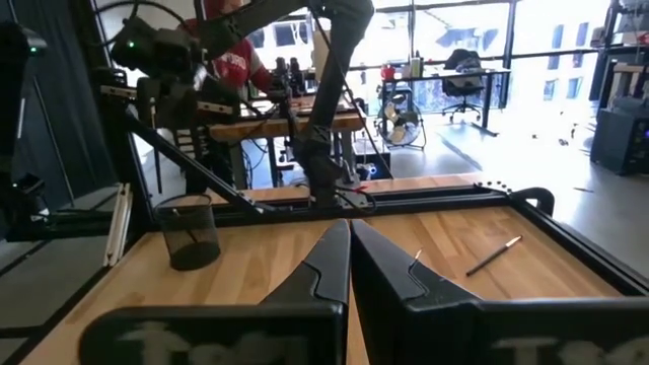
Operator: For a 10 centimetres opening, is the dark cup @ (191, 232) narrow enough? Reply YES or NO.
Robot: YES
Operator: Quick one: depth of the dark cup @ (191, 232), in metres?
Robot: 0.516 metres
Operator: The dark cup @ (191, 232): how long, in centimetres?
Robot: 12.3 centimetres
